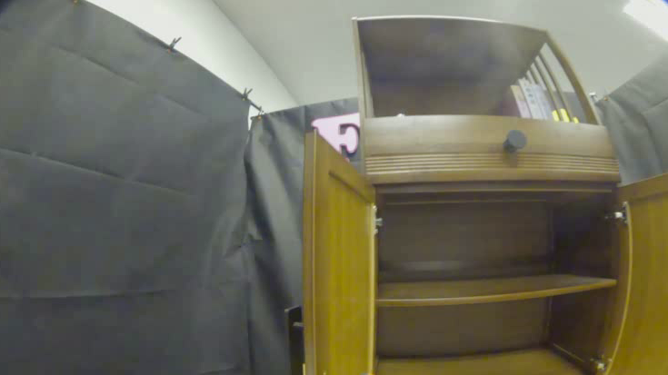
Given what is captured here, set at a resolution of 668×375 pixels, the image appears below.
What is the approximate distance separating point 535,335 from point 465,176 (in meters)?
0.671

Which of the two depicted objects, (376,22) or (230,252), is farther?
(230,252)

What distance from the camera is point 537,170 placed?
0.478 m

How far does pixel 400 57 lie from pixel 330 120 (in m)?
0.667

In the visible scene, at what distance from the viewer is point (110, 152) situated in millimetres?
756

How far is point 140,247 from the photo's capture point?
806 mm

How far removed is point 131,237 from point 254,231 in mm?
749

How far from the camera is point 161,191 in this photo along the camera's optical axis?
37.58 inches

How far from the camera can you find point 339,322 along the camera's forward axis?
0.287 metres

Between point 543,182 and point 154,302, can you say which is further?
point 154,302

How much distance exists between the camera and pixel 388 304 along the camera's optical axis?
1.564ft

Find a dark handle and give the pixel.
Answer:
(294, 342)

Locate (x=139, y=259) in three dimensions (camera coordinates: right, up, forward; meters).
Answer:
(-0.652, -0.247, 0.788)

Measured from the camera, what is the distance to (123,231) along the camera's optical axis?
756 millimetres

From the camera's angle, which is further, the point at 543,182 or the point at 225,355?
the point at 225,355

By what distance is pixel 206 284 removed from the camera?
1055mm

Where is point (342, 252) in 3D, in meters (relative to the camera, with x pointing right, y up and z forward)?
(0.010, -0.084, 0.323)

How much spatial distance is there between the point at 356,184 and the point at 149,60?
3.795 feet
